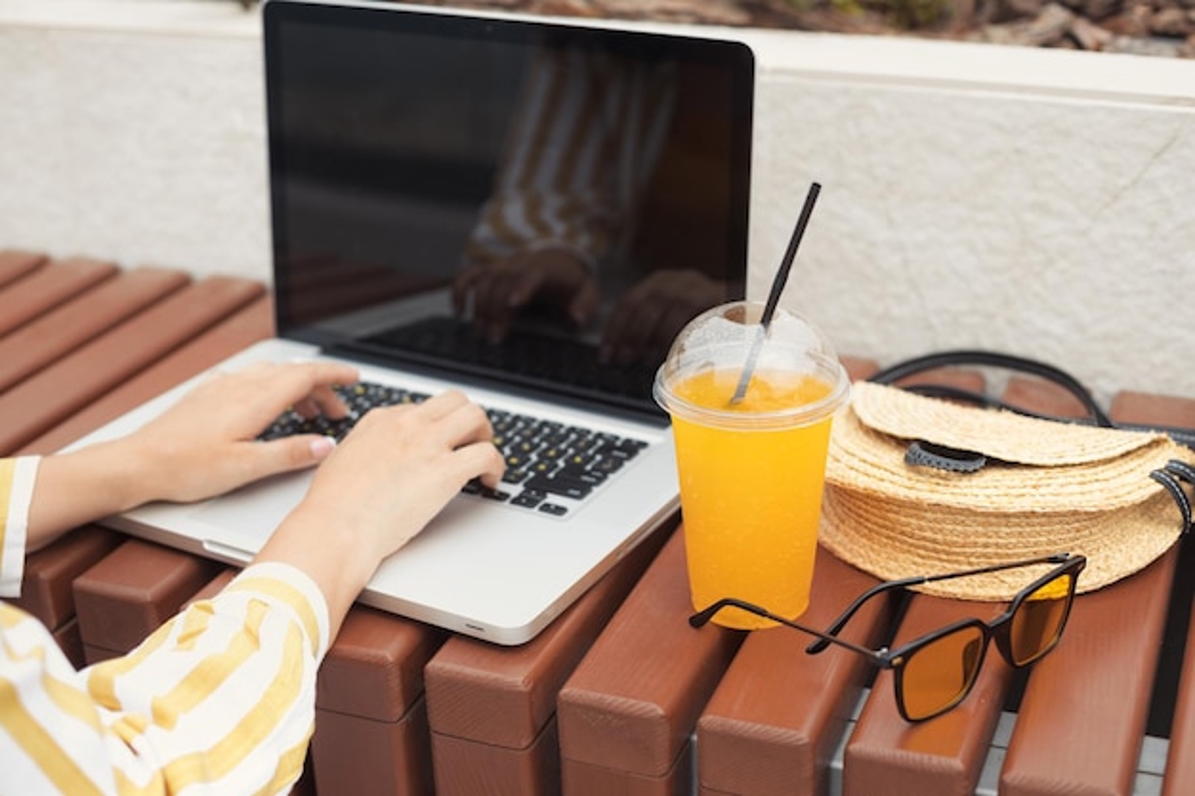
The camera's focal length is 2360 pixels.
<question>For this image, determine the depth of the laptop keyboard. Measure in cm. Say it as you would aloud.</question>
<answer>one hundred forty-five centimetres</answer>
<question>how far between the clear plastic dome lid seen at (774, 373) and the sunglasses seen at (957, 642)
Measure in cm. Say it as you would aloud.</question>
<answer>seventeen centimetres</answer>
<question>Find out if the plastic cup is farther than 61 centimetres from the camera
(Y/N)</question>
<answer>Y</answer>
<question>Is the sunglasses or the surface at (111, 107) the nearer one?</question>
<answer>the sunglasses</answer>
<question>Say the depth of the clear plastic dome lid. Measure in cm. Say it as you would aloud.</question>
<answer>one hundred twenty-one centimetres</answer>
